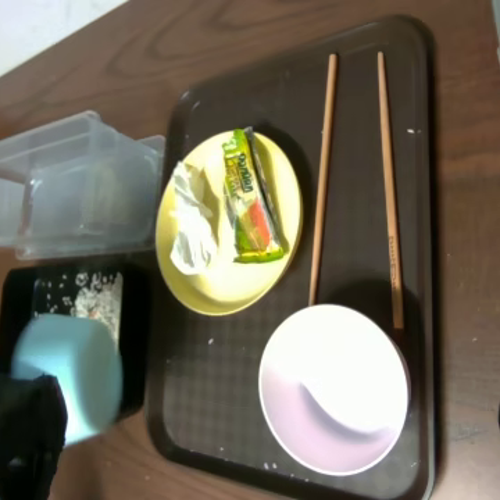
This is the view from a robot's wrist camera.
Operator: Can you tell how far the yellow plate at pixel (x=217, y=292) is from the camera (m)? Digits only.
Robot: 0.455
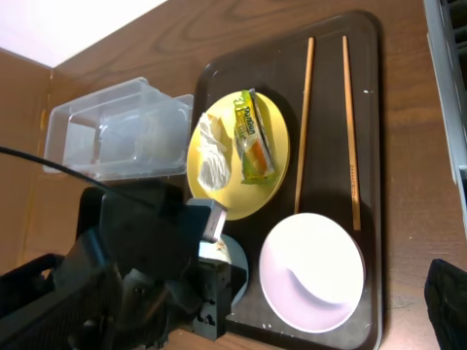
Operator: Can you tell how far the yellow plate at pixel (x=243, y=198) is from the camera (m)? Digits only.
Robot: 0.440
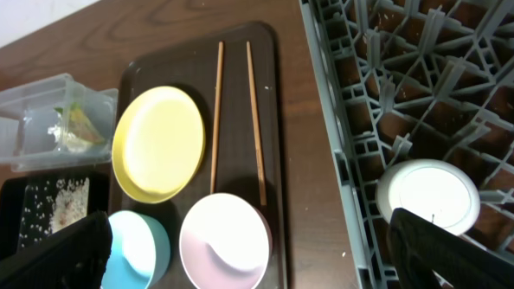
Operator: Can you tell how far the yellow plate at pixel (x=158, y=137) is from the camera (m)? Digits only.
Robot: 0.458
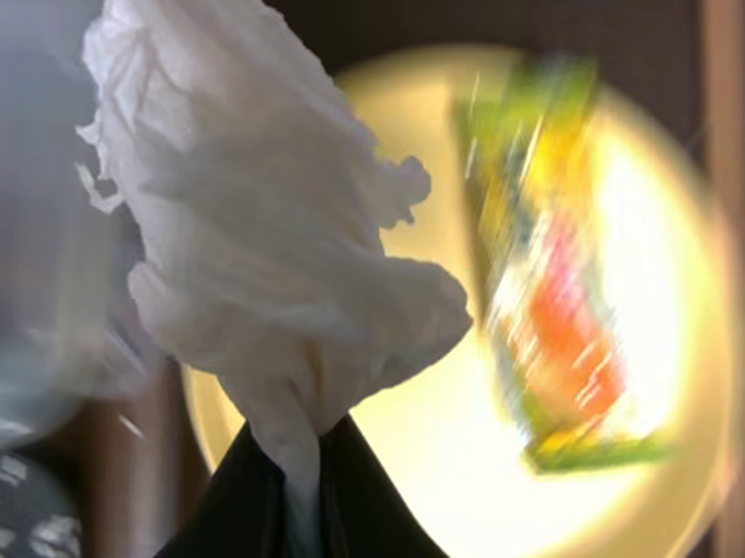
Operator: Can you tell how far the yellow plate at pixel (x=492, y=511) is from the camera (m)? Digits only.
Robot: 0.210
